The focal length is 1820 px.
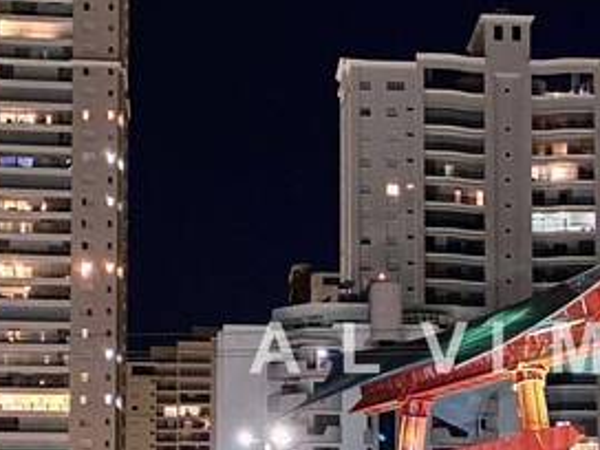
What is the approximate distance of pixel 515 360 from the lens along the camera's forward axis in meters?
50.4

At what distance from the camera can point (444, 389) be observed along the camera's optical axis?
5428cm

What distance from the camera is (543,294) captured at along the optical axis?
5271 centimetres

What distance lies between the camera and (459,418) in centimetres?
5782

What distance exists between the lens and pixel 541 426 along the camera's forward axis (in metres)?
49.7

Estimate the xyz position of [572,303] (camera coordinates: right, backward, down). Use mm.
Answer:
(7314, -48612, 2091)

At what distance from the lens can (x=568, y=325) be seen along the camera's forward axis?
161ft

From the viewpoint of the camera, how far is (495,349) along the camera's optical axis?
50.6 meters

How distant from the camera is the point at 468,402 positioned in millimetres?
57707

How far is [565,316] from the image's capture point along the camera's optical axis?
49.1m
